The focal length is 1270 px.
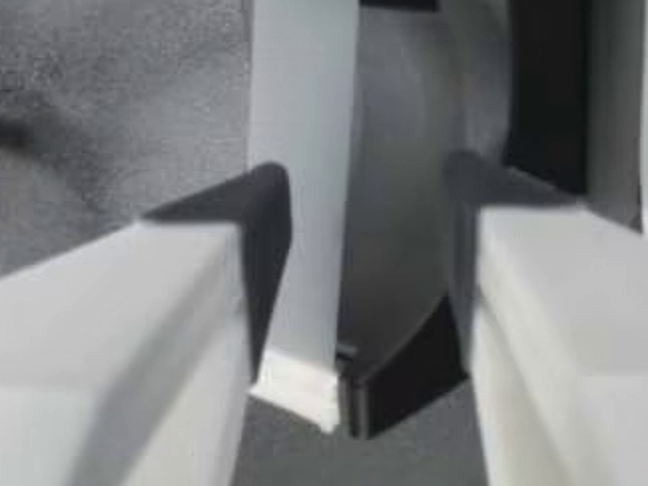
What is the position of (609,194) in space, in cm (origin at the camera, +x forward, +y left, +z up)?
(19.4, -4.3, 0.7)

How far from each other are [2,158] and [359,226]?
177mm

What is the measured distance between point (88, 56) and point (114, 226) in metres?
0.043

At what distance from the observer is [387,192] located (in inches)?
7.44

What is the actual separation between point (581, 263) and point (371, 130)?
0.351ft

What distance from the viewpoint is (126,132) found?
0.299 meters

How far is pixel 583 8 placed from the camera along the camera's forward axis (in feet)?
0.566

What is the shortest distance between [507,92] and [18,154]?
0.195 metres

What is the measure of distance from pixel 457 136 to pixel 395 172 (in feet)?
0.041

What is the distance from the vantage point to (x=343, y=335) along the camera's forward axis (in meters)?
0.180

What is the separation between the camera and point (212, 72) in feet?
0.887

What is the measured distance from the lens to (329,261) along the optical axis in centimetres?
17.9

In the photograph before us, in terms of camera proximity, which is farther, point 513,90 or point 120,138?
point 120,138

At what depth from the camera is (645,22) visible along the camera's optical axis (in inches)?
7.71

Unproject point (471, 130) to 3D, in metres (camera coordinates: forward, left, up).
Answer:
(0.176, -0.020, 0.016)

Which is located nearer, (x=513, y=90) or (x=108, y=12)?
(x=513, y=90)

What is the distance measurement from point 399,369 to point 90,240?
16.8 cm

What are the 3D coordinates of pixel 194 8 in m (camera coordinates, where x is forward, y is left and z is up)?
(0.267, 0.027, 0.050)

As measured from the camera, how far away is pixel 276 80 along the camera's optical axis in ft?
0.598

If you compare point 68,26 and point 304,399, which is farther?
point 68,26

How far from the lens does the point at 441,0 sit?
0.561 ft
